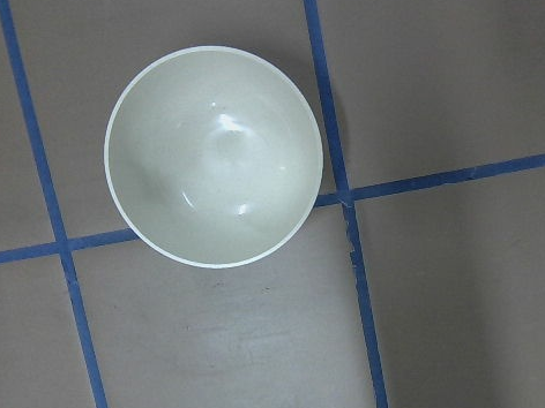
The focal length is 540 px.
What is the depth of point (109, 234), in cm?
44.9
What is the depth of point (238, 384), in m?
0.464
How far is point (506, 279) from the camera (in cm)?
44.4
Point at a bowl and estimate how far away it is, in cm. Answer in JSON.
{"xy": [213, 146], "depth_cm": 43.4}
